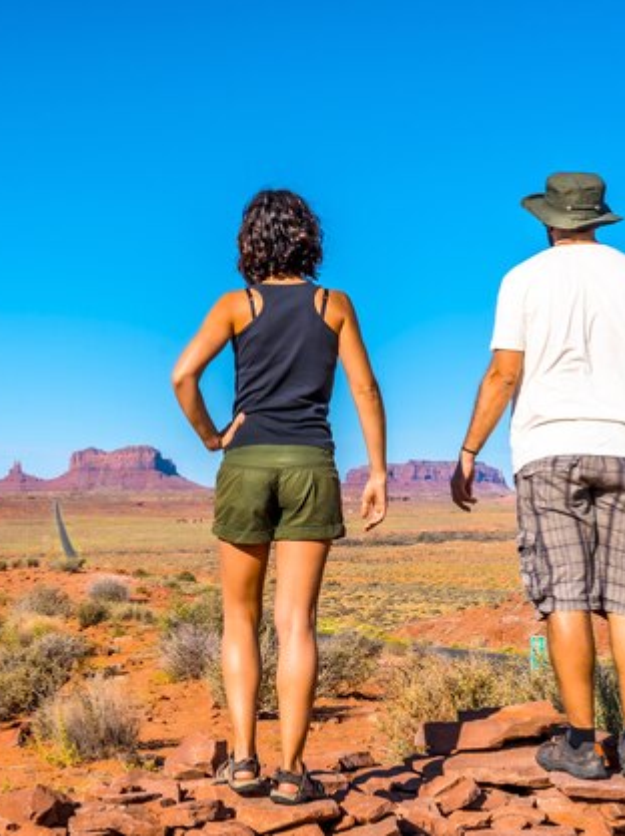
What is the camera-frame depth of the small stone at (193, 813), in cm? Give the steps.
Edge pixels: (158, 819), (227, 809)
True size across the view: about 27.3 cm
Apparent size = sqrt((227 - 158)^2 + (819 - 809)^2) = 70 px
Focal length: about 1130 px
Distance from the camera = focal length * true size / apparent size = 1130 * 27.3 / 70 = 440.7 cm
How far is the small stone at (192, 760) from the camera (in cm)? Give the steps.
Edge pixels: (165, 762), (228, 753)
True size across the view: about 32.2 cm
Apparent size = sqrt((228 - 165)^2 + (762 - 753)^2) = 64 px
Distance from the camera = focal length * true size / apparent size = 1130 * 32.2 / 64 = 568.5 cm
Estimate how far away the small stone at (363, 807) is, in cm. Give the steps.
Edge pixels: (341, 801), (390, 813)
True size across the view: about 20.1 cm
Apparent size = sqrt((390 - 341)^2 + (813 - 801)^2) = 50 px
Distance from the camera = focal length * true size / apparent size = 1130 * 20.1 / 50 = 454.3 cm
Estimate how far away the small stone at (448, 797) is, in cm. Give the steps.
Edge pixels: (425, 801), (478, 784)
True size across the view: about 23.3 cm
Apparent size = sqrt((478 - 425)^2 + (801 - 784)^2) = 56 px
Distance from the camera = focal length * true size / apparent size = 1130 * 23.3 / 56 = 470.2 cm
